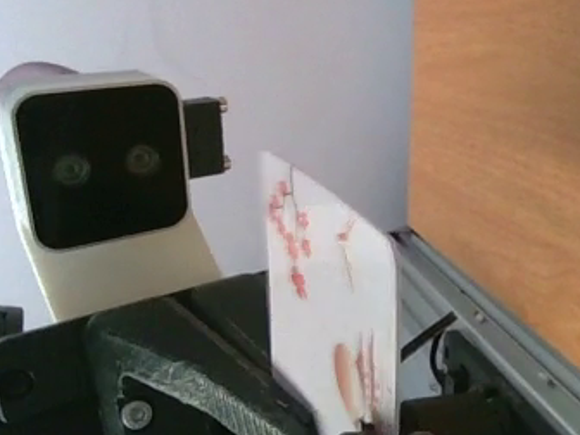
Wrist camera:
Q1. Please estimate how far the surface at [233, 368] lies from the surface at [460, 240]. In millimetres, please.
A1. approximately 378 millimetres

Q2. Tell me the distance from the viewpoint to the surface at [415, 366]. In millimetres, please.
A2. approximately 575 millimetres

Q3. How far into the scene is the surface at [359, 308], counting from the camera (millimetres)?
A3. approximately 98 millimetres

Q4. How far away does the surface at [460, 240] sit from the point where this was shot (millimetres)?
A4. approximately 494 millimetres

